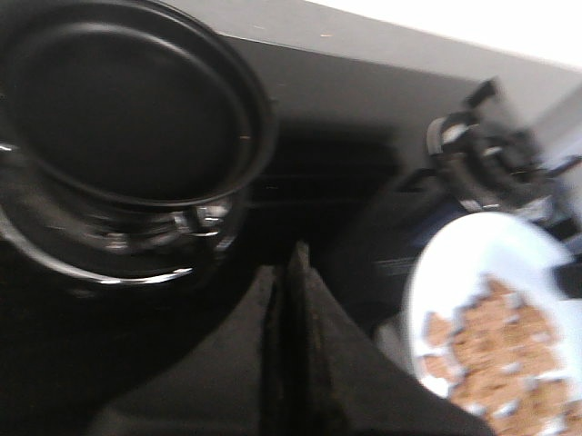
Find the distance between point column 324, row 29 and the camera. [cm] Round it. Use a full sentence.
Relative to the camera, point column 324, row 29 sits at a depth of 58 centimetres.
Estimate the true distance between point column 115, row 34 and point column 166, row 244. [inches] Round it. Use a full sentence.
The distance from point column 115, row 34 to point column 166, row 244 is 6 inches.
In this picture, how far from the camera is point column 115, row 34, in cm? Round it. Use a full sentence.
The distance between the lens and point column 115, row 34 is 30 centimetres.
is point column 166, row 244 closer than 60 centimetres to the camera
Yes.
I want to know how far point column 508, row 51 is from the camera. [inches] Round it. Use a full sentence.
From where the picture was taken, point column 508, row 51 is about 32 inches away.
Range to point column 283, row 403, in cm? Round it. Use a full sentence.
Looking through the camera, point column 283, row 403 is about 8 centimetres away.
